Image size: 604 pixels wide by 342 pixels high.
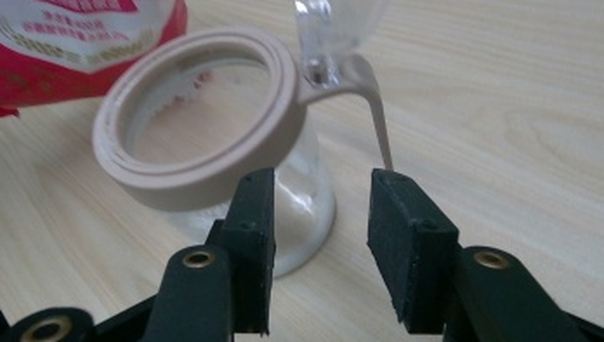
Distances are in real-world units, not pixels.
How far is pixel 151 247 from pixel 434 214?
18.1cm

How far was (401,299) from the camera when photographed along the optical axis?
0.260 feet

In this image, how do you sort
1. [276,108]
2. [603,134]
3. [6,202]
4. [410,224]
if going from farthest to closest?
[6,202]
[603,134]
[276,108]
[410,224]

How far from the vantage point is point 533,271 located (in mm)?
164

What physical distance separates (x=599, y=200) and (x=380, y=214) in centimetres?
14.2

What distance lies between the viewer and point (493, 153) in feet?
0.658

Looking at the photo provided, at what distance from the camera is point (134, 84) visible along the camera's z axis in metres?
0.150

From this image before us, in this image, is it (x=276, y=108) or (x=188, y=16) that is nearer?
(x=276, y=108)

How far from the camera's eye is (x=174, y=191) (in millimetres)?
117

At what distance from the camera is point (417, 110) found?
22.8 cm

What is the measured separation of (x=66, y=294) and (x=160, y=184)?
0.477ft

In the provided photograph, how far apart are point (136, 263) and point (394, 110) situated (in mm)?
177

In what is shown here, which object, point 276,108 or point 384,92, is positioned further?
point 384,92

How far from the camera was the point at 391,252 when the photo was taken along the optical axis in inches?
3.40

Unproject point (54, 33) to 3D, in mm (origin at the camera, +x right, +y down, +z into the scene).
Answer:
(-123, -68, 183)

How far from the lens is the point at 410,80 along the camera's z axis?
9.56 inches

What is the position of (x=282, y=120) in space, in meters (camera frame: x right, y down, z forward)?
(-0.006, -0.016, 0.121)

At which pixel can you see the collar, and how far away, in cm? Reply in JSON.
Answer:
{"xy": [203, 132], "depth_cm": 26.0}
